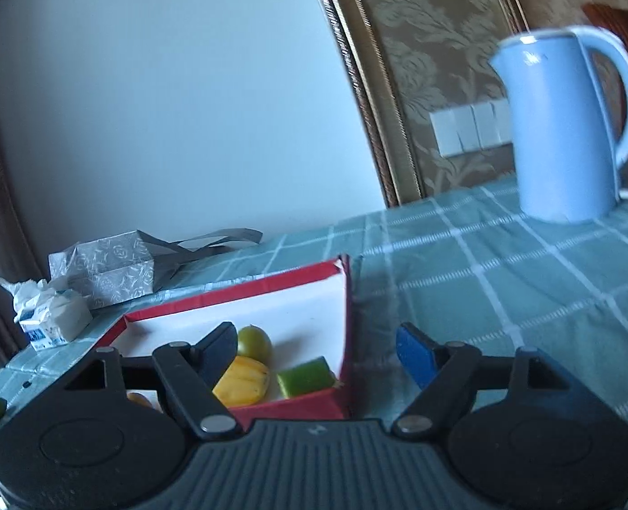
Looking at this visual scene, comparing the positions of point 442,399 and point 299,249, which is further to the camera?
point 299,249

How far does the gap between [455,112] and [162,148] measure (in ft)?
2.254

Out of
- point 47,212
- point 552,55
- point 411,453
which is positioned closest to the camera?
point 411,453

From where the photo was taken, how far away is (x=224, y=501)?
0.126ft

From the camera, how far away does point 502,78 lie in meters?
0.348

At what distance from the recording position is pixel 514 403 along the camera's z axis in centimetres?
5.7

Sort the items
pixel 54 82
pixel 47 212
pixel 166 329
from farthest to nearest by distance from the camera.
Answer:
pixel 47 212, pixel 54 82, pixel 166 329

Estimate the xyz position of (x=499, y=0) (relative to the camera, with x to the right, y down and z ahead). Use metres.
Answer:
(0.378, -0.517, 0.455)

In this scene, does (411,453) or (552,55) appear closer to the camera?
(411,453)

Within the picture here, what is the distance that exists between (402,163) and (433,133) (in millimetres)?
88

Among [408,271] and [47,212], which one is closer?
[408,271]

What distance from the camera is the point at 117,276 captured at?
549 millimetres

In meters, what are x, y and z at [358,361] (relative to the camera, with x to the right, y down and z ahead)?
(0.034, 0.083, 0.250)

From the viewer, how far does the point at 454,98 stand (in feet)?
1.835

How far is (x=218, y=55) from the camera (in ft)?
2.142

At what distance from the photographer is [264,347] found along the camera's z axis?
0.271 metres

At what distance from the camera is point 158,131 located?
743 mm

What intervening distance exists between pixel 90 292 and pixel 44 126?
2.329ft

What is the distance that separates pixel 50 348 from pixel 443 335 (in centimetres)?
64.3

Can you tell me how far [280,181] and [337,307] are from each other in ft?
1.576

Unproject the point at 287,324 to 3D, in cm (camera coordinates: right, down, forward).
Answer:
(-2.7, 6.9, 32.9)

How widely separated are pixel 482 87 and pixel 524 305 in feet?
1.667

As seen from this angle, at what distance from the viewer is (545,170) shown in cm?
32.6
